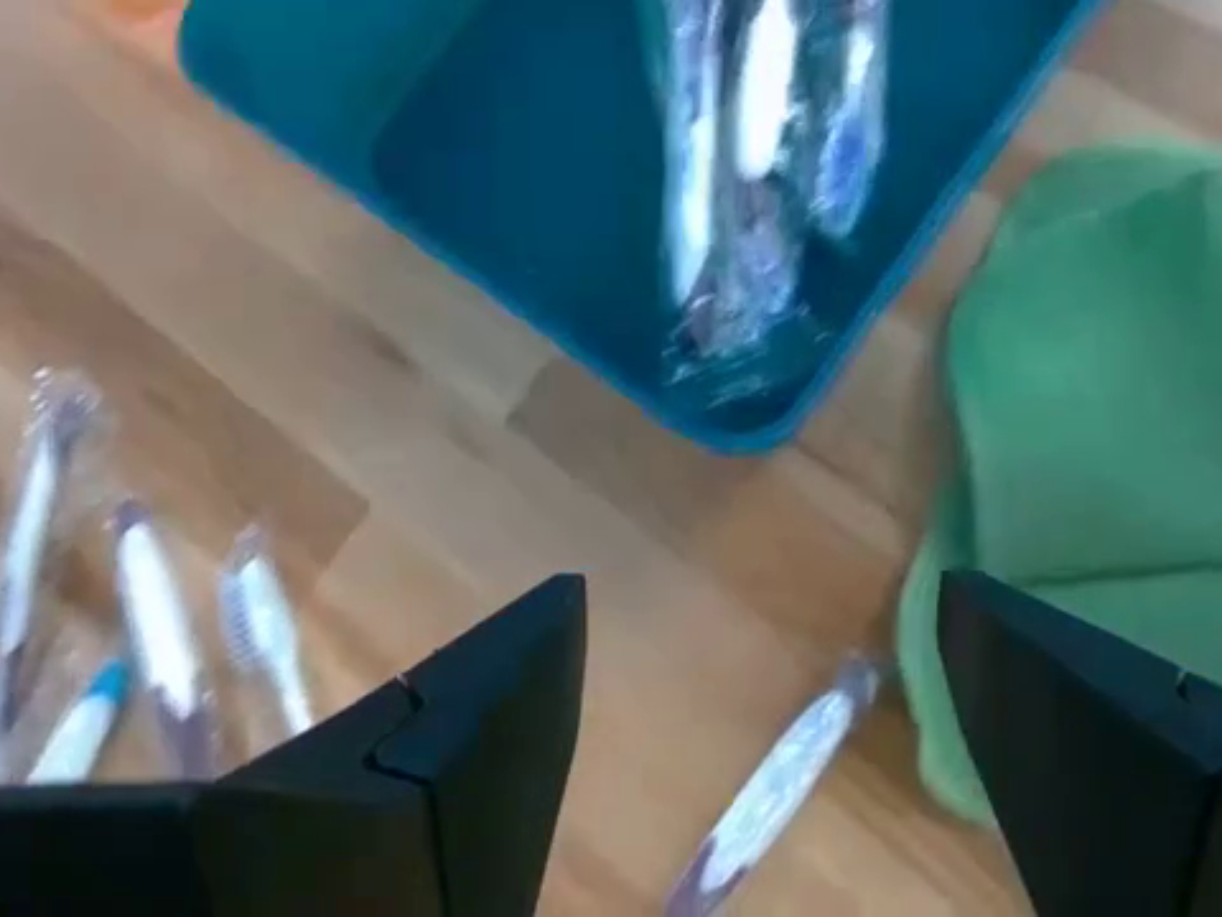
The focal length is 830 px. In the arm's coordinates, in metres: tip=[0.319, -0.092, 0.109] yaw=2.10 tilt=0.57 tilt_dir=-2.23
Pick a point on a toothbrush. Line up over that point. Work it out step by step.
Toothbrush: at (255, 610)
Going straight down, the gripper lands at: (834, 596)
Error right in the image: about -0.161 m
Error up in the image: about -0.004 m
Image right, in the arm's axes = (cos(yaw), sin(yaw)) = (cos(2.10), sin(2.10)) = (-0.505, 0.863)
Image up, in the arm's axes = (-sin(yaw), cos(yaw)) = (-0.863, -0.505)
Move = error right * image right + error up * image up = -0.161 * (-0.505, 0.863) + (-0.004) * (-0.863, -0.505) = (0.085, -0.137) m
Goal = tip + move = (0.319, -0.092) + (0.085, -0.137) = (0.404, -0.229) m
Distance to move = sqrt(0.085^2 + (-0.137)^2) = 0.161 m
Lined up to begin with (within 0.02 m)? 0.161 >= 0.02, so no
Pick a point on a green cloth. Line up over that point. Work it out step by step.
Green cloth: at (1159, 497)
Going straight down, the gripper lands at: (834, 596)
Error right in the image: about 0.077 m
Error up in the image: about 0.023 m
Image right, in the arm's axes = (cos(yaw), sin(yaw)) = (cos(2.10), sin(2.10)) = (-0.505, 0.863)
Image up, in the arm's axes = (-sin(yaw), cos(yaw)) = (-0.863, -0.505)
Move = error right * image right + error up * image up = 0.077 * (-0.505, 0.863) + 0.023 * (-0.863, -0.505) = (-0.059, 0.055) m
Goal = tip + move = (0.319, -0.092) + (-0.059, 0.055) = (0.260, -0.037) m
Distance to move = sqrt((-0.059)^2 + 0.055^2) = 0.081 m
Lined up to begin with (within 0.02 m)? 0.081 >= 0.02, so no
